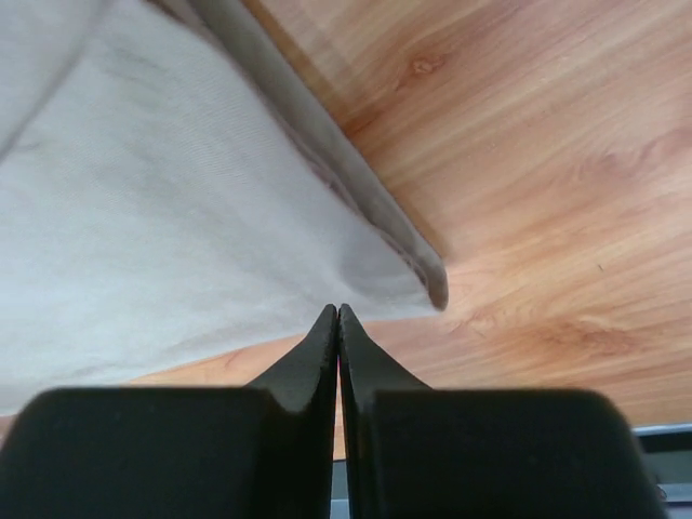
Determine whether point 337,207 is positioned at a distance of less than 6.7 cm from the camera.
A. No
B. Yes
A
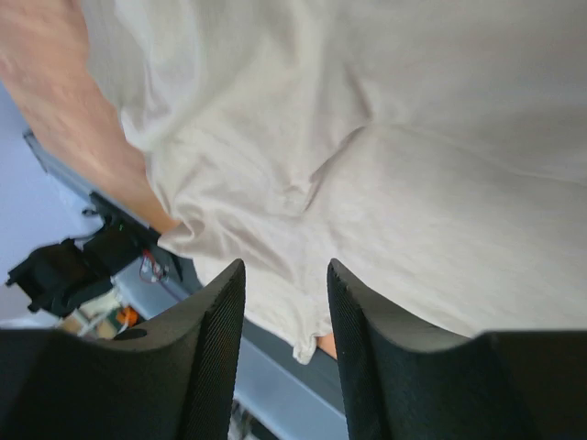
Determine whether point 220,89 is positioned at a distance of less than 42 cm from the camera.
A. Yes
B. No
A
